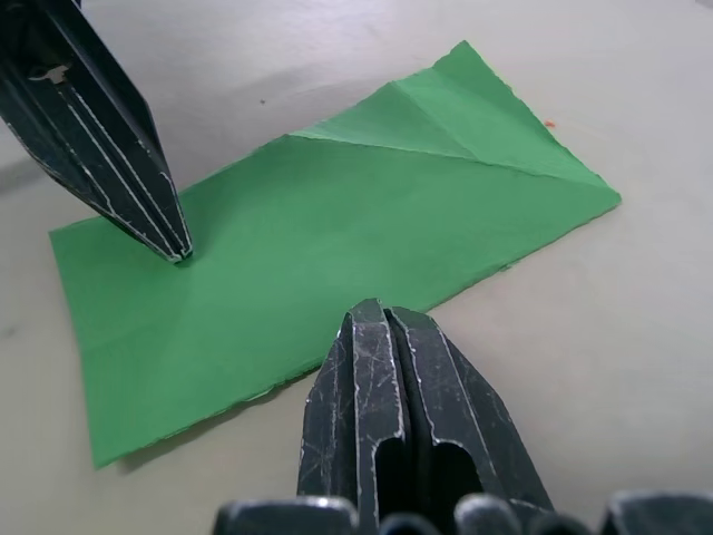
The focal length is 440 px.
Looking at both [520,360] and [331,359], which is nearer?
[331,359]

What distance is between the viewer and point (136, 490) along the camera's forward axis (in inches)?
3.54

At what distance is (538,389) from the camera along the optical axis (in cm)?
9.9

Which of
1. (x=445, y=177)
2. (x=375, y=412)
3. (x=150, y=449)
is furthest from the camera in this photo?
(x=445, y=177)

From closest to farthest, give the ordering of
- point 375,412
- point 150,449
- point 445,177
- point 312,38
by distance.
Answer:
point 375,412
point 150,449
point 445,177
point 312,38

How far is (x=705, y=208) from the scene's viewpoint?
0.416 feet

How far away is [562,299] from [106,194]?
0.12 m

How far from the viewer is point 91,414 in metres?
0.10

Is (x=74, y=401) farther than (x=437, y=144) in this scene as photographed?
No

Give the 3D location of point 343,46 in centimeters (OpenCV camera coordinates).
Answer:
(-0.5, -9.2, 18.3)

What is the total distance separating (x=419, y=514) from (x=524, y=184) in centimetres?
10.1

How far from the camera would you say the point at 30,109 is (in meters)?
0.11

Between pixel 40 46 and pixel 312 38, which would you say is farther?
pixel 312 38

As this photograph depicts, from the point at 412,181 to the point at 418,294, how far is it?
39mm

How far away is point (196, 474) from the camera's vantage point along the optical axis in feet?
0.30

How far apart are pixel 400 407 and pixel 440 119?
11.0cm

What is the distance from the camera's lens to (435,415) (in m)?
0.06

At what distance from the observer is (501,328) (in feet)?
0.36

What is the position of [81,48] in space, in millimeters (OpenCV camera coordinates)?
(-72, -57, 112)

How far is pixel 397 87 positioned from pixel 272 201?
0.07m

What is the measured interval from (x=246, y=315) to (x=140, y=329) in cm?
2.7

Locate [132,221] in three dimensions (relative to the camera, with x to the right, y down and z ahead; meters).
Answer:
(-0.057, -0.011, 0.110)

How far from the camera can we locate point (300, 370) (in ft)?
0.34
